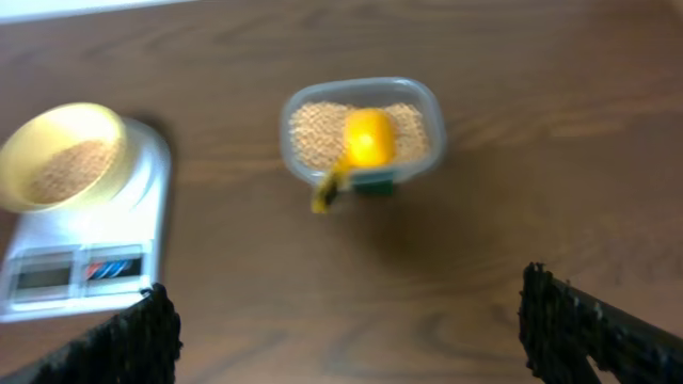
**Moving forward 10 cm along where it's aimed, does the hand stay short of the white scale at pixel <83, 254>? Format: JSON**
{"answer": true}

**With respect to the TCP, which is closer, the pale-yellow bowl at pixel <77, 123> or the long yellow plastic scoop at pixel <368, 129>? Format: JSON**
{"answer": "long yellow plastic scoop"}

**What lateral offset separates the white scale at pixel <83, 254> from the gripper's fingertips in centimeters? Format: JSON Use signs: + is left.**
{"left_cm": 26.7}

